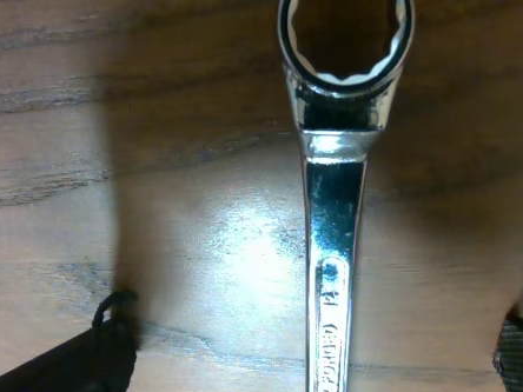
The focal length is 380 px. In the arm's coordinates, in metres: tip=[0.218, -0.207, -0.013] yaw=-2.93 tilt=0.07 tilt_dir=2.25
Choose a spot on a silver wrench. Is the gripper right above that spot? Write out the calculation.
Silver wrench: pixel (341, 106)
Spot straight below the gripper: (311, 350)
Gap right in the image ~ 0.003 m
Gap up in the image ~ 0.063 m
Image right, in the arm's axes = (cos(yaw), sin(yaw)) = (cos(-2.93), sin(-2.93)) = (-0.978, -0.210)
Image up, in the arm's axes = (-sin(yaw), cos(yaw)) = (0.210, -0.978)
Move = gap right * image right + gap up * image up = 0.003 * (-0.978, -0.210) + 0.063 * (0.210, -0.978) = (0.010, -0.062) m
New position = tip + move = (0.218, -0.207) + (0.010, -0.062) = (0.228, -0.269) m
Distance to move = sqrt(0.010**2 + (-0.062)**2) = 0.063 m
Lined up (within 0.02 m)? 0.063 >= 0.02, so no
